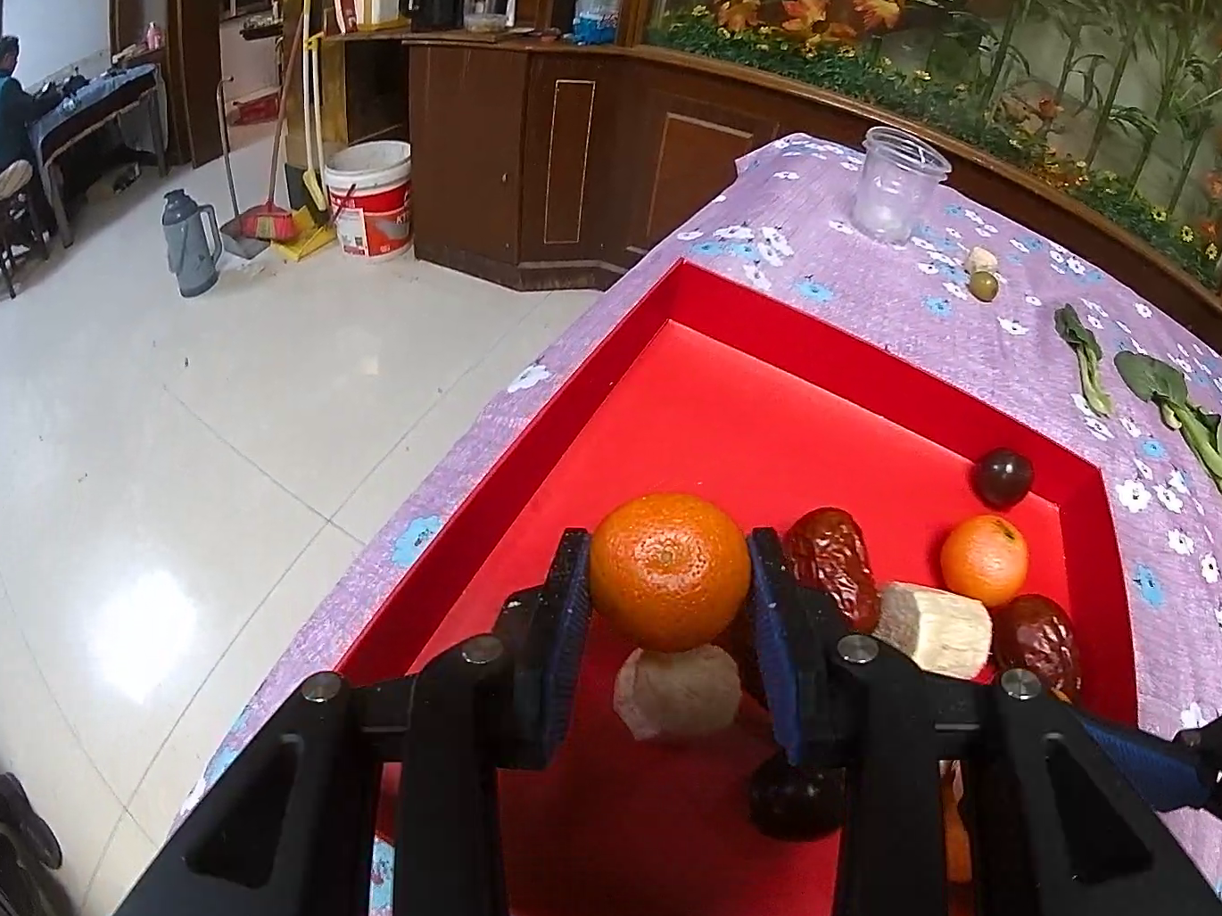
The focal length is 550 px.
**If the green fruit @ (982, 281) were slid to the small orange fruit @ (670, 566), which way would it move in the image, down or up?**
Down

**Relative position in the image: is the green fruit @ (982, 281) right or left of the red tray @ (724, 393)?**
Right

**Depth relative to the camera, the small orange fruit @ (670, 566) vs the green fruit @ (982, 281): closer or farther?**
Closer

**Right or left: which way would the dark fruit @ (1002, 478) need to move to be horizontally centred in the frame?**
Left

